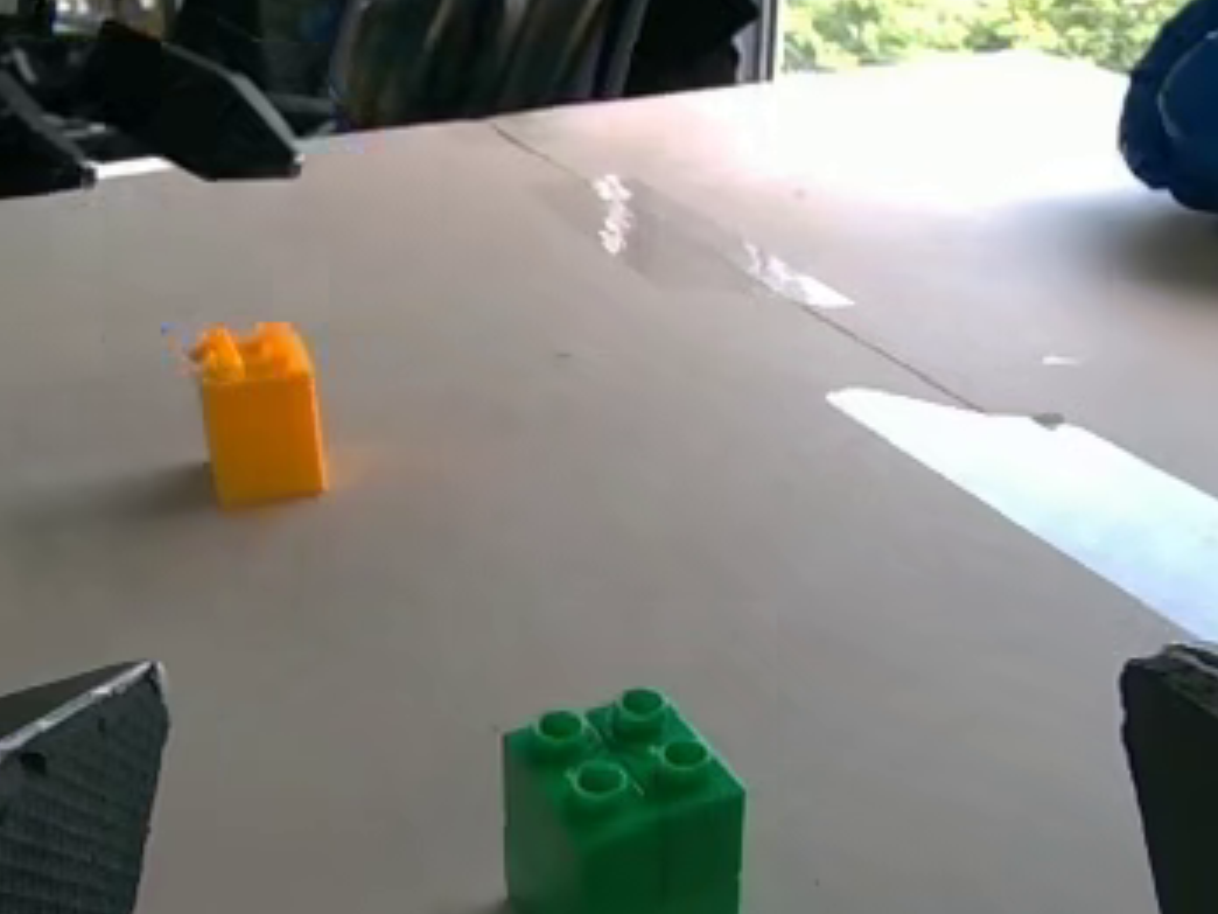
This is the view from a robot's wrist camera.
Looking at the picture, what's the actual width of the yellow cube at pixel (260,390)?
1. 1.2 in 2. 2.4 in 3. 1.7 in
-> 1. 1.2 in
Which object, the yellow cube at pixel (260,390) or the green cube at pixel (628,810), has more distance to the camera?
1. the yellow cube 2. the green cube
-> 1. the yellow cube
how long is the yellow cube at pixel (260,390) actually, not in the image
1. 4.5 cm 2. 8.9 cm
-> 1. 4.5 cm
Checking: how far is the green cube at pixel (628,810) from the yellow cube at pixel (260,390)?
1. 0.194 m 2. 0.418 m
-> 1. 0.194 m
